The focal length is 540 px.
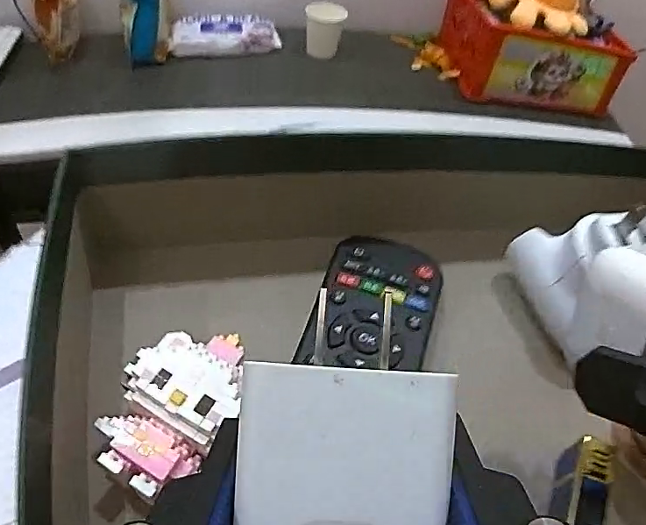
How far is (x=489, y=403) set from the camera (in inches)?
7.63

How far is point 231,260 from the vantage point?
217 millimetres

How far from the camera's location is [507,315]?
0.725 ft

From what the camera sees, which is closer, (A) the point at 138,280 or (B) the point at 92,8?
(A) the point at 138,280

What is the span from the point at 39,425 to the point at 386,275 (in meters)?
0.135

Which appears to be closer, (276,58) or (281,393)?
(281,393)

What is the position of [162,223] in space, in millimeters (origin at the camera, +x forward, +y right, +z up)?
(203, -62, 16)

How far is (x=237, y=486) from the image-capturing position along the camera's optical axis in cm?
9.0

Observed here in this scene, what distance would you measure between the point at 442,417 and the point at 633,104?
1499 millimetres

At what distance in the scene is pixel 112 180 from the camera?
0.185m

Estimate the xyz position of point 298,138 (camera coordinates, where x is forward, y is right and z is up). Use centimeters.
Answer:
(19.3, -0.9, 4.5)

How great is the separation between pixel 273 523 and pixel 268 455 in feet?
0.041

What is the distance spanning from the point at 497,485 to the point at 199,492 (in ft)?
0.176

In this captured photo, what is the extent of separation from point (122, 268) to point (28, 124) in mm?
705

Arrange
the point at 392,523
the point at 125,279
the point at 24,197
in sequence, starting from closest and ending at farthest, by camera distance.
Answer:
the point at 392,523 → the point at 125,279 → the point at 24,197

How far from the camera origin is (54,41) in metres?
0.830

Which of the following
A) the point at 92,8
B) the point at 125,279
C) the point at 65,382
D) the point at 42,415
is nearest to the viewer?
the point at 42,415

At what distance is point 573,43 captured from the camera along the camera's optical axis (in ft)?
2.724

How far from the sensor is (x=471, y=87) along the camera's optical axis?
2.988 feet

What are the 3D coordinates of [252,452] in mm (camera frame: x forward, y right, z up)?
(90, -13, -33)

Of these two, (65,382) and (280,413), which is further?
(65,382)

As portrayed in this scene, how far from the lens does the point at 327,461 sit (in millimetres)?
89

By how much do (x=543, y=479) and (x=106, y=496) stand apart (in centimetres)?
15.4
